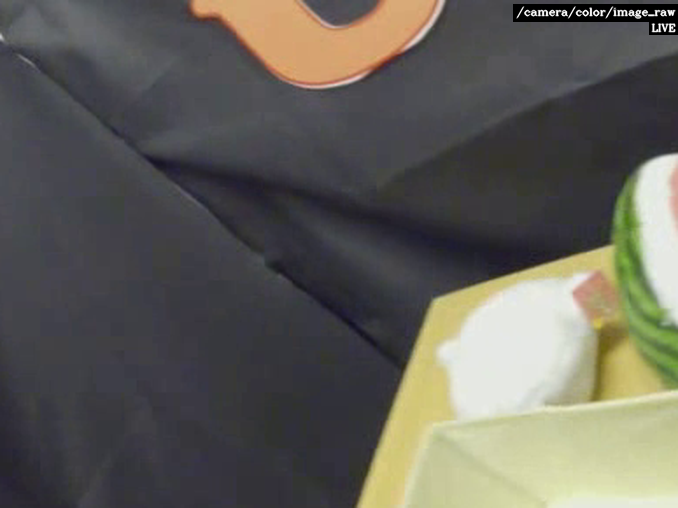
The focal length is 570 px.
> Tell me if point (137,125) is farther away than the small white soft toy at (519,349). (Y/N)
Y.
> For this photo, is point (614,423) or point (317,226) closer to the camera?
Point (614,423).
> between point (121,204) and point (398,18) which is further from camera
Point (121,204).
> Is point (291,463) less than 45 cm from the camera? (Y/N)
N.
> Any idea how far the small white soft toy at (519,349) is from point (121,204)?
75.3 cm.
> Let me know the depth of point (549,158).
66.6 cm.
